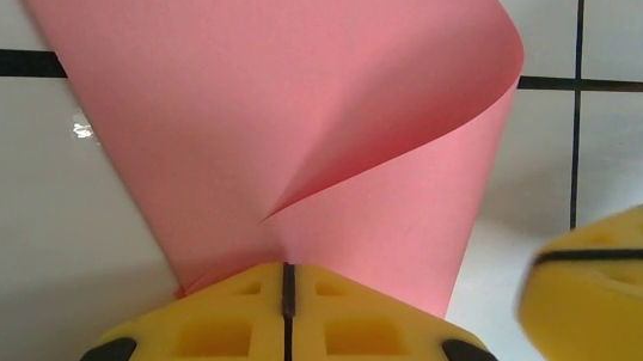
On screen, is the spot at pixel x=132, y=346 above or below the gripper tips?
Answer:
In the camera image, the spot at pixel x=132, y=346 is below the gripper tips.
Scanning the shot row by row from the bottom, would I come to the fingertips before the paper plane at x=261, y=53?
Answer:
Yes.
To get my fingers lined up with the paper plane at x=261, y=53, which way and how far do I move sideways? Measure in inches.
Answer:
From here, 0.2 inches left.
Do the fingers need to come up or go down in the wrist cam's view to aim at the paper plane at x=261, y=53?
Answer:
Go up.
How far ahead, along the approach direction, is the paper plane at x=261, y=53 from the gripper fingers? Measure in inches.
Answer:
About 0.8 inches, forward only.
